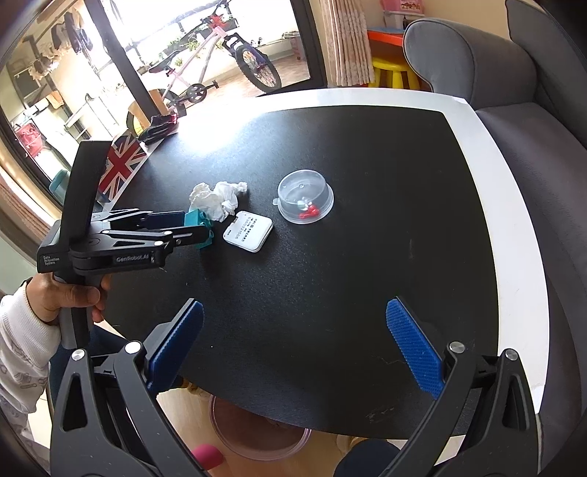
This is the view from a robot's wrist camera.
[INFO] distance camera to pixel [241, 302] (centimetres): 19.8
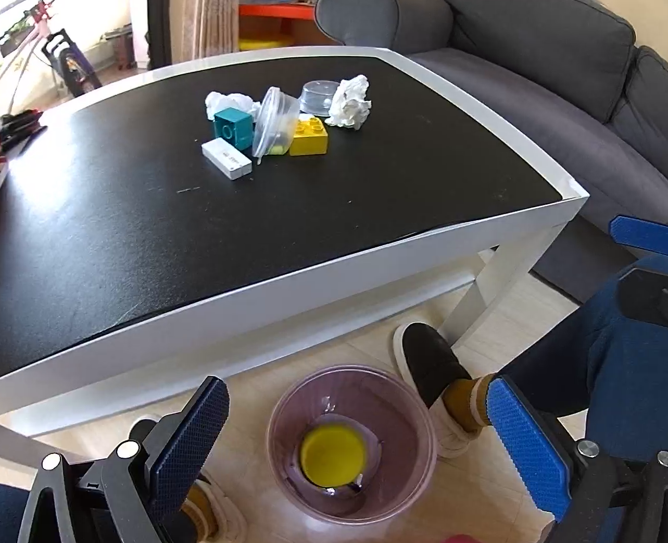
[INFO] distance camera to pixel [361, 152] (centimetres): 27.3
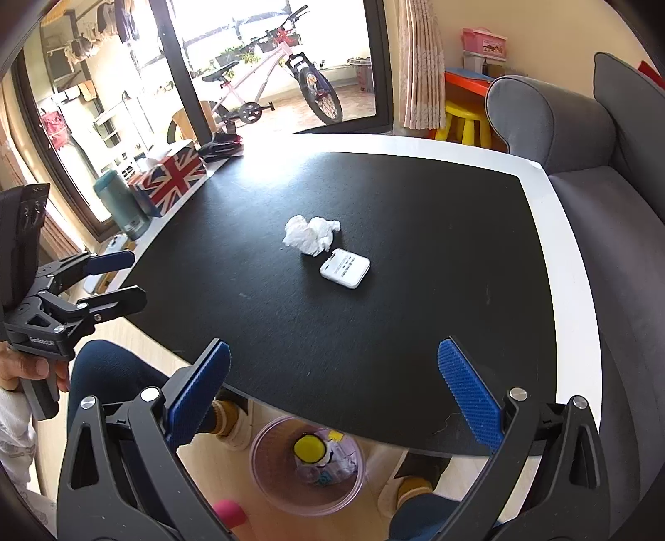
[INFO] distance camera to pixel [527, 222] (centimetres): 29.1
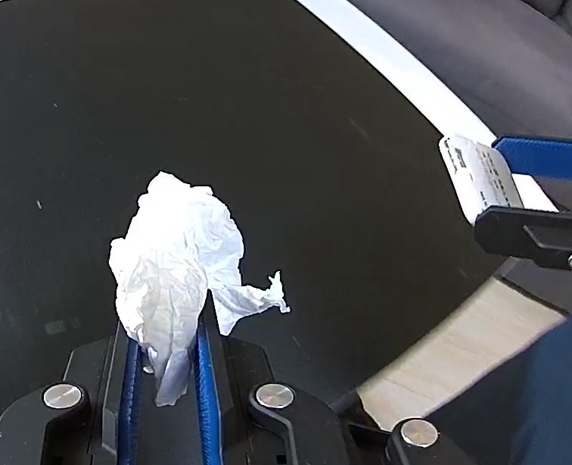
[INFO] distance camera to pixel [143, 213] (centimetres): 12.8
